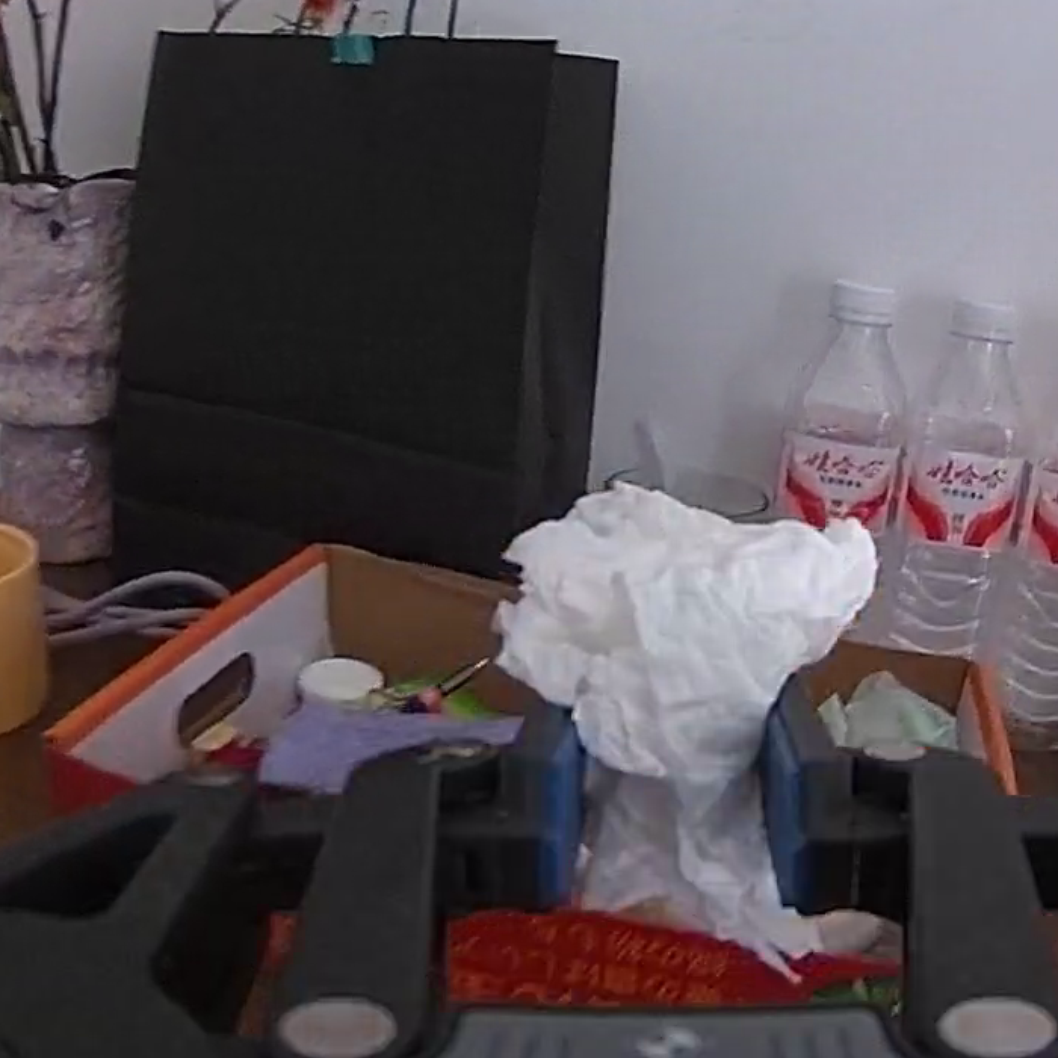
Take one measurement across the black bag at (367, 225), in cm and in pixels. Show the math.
True size ≈ 26.0 cm
Edge pixels: (346, 543), (381, 38)
Apparent size = √((381 − 346)² + (543 − 38)²) = 506 px
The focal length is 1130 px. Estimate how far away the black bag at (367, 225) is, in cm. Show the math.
Distance from the camera = focal length × true size / apparent size = 1130 × 26.0 / 506 = 58.1 cm
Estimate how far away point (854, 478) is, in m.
0.562
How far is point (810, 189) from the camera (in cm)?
59.1
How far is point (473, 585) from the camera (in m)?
0.543
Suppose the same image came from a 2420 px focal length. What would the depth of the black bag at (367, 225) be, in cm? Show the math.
Distance from the camera = focal length × true size / apparent size = 2420 × 26.0 / 506 = 124.3 cm
